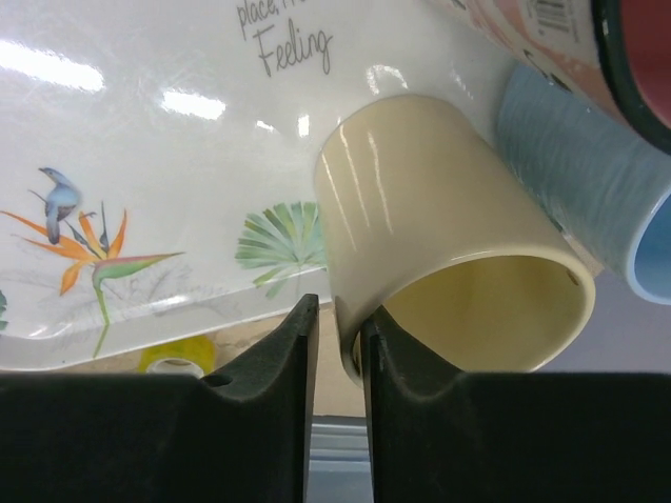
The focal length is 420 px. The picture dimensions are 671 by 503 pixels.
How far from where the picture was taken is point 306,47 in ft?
0.511

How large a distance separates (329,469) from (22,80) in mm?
422

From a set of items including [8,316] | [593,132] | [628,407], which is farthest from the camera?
[8,316]

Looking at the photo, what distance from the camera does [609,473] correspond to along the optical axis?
0.030 metres

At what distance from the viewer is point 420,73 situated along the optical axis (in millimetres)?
167

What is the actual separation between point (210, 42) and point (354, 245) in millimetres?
92

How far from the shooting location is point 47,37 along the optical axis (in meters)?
0.146

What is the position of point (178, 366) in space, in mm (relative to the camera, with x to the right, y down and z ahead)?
(-110, 81, 289)

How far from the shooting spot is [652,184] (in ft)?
0.370

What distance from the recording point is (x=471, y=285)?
0.183 meters

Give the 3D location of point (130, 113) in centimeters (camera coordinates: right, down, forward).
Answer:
(-8.2, -5.5, 16.5)

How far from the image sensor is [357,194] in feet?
0.499

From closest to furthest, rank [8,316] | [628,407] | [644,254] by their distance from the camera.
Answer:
[628,407]
[644,254]
[8,316]

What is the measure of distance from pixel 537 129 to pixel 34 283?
0.837 ft

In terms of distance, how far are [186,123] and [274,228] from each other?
66 millimetres

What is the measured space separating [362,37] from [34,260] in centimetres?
19.2

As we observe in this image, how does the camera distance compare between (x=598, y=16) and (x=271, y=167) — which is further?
(x=271, y=167)

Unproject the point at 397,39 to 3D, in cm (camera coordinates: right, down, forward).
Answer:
(2.4, -8.1, 15.7)

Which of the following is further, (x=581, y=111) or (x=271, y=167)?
(x=271, y=167)

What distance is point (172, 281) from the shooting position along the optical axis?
230 millimetres

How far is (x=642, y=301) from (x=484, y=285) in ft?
0.575

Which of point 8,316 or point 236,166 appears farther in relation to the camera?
point 8,316

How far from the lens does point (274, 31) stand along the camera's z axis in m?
0.151
